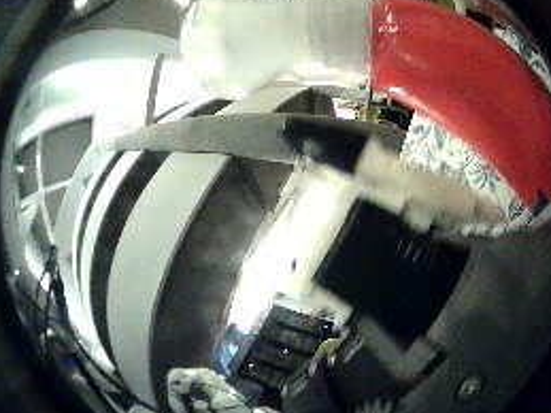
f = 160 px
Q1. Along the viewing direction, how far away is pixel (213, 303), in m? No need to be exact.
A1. 2.44 m

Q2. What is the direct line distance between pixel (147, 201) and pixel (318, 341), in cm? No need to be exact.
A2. 430 cm

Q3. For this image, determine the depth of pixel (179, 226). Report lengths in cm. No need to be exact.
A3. 172 cm

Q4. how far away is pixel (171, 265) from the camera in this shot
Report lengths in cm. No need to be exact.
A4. 160 cm

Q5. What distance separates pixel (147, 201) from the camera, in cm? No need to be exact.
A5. 206 cm

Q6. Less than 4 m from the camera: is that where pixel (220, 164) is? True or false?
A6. true

